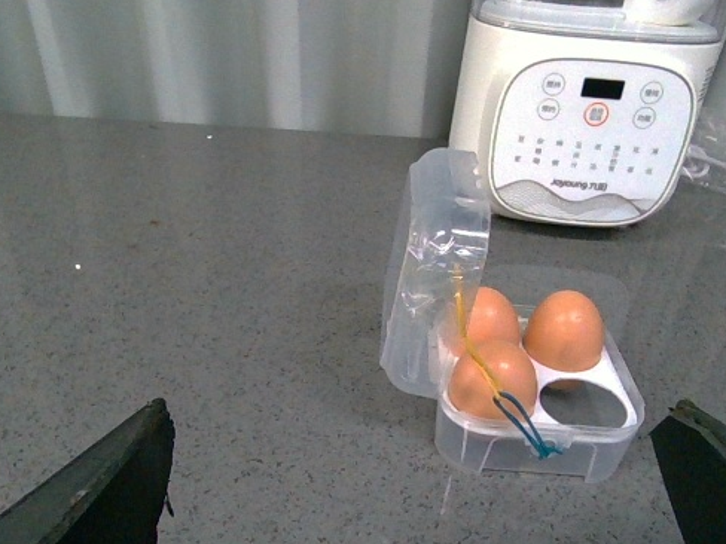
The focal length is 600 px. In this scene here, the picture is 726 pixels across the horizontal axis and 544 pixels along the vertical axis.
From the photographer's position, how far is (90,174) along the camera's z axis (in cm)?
60.8

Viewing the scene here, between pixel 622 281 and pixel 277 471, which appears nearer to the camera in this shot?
pixel 277 471

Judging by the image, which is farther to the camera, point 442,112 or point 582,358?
point 442,112

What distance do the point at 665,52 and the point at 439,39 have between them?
0.308 metres

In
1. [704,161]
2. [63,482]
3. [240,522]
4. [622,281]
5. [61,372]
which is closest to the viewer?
[63,482]

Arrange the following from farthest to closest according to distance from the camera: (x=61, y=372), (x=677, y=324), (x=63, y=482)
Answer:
(x=677, y=324), (x=61, y=372), (x=63, y=482)

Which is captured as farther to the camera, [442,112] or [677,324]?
[442,112]

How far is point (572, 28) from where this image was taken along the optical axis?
464 mm

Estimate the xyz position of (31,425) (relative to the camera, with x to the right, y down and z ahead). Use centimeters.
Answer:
(-17.3, 8.1, 30.5)

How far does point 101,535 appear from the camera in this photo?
0.075 meters

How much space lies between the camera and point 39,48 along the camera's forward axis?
28.65 inches

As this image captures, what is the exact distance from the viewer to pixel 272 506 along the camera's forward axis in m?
0.270

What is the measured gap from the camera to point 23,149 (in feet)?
2.181

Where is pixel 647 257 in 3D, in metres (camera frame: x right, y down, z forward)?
(0.245, -0.012, 0.511)

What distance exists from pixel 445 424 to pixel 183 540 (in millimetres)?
130

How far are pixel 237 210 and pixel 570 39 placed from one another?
0.312 m

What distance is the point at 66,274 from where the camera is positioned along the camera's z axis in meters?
0.437

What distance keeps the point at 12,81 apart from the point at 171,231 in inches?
16.68

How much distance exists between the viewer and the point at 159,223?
51.6cm

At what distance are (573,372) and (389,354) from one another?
0.342 feet

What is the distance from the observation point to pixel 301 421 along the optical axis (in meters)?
0.317

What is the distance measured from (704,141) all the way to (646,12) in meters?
0.283

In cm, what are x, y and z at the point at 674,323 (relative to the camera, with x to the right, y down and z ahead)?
(22.4, 3.7, 42.4)
